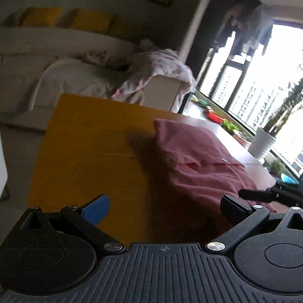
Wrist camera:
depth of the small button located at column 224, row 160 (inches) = 12.2
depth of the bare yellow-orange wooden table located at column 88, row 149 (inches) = 10.7
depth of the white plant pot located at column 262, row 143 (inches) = 69.8
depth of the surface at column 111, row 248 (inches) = 2.4
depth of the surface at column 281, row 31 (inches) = 62.2
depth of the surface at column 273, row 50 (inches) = 71.0
